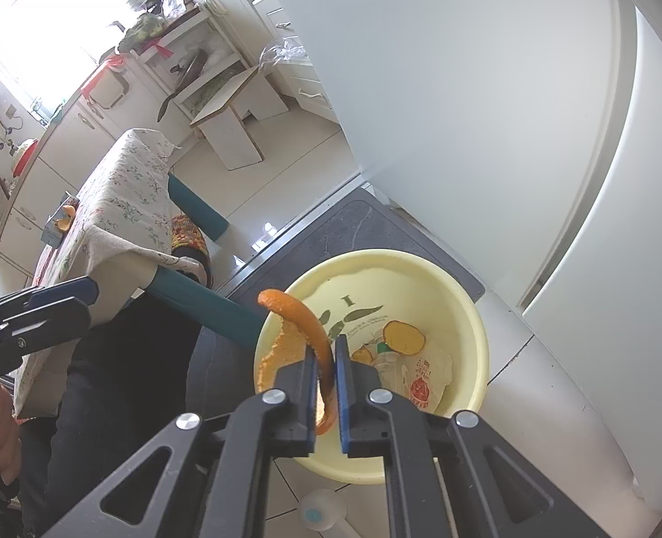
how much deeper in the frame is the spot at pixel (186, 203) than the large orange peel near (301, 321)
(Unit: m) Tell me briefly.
0.57 meters.

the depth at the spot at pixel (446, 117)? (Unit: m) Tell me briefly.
Somewhere near 0.21 meters.

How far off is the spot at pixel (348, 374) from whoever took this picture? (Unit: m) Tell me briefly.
Looks like 0.09 meters.

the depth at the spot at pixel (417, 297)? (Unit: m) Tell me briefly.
0.31 meters.

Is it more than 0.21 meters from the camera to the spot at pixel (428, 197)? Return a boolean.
true

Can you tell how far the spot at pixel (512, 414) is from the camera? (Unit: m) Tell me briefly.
It's about 0.33 meters away.

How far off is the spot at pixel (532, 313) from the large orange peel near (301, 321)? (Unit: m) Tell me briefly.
About 0.34 meters apart.

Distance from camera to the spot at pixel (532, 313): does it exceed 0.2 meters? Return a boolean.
true

